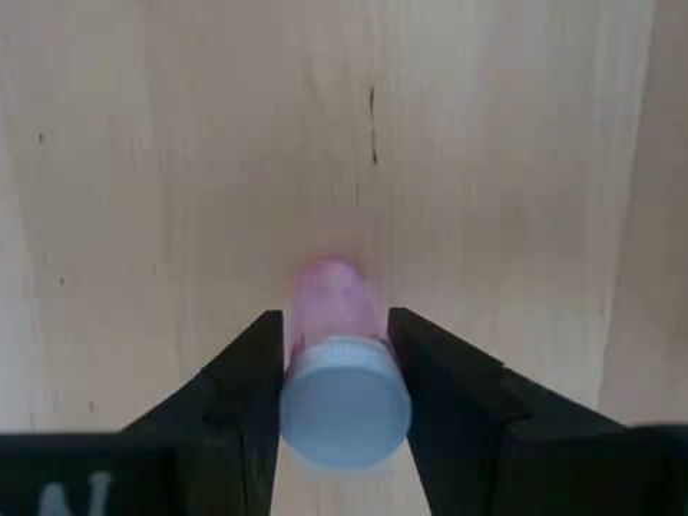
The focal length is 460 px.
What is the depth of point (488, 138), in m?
0.13
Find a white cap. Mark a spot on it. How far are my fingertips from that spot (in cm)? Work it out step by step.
Where the fingertips would meet: at (339, 332), depth ≈ 10.9 cm
White cap: at (346, 402), depth ≈ 8.5 cm
Ahead = object depth - fingertip depth = 8.5 - 10.9 = -2.4 cm
Right of the fingertips ≈ -0.1 cm
Down from the fingertips ≈ 0.9 cm
Distance = √(ahead² + right² + down²) = √((-2.4)² + (-0.1)² + 0.9²) = 2.6 cm
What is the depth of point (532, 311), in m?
0.14
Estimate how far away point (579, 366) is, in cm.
14.3
